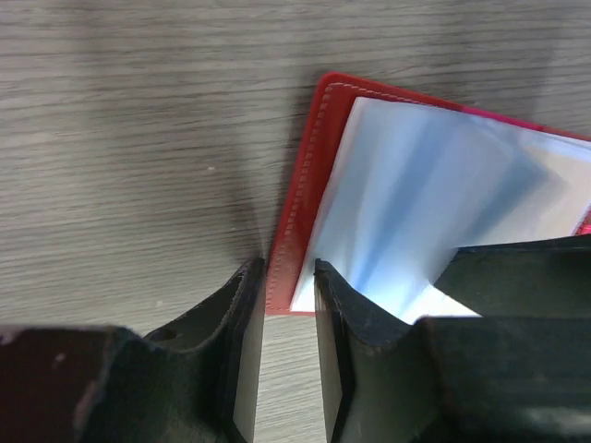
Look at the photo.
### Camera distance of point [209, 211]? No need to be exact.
I'd estimate 14 cm.

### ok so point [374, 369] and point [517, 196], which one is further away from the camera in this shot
Point [517, 196] is the farther one.

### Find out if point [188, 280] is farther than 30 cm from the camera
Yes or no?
no

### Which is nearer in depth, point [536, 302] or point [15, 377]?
Point [15, 377], I think.

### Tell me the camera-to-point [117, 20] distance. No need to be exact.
Point [117, 20] sits about 10 cm away.

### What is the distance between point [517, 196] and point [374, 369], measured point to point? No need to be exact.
Roughly 15 cm.

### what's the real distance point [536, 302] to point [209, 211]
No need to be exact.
Approximately 12 cm.

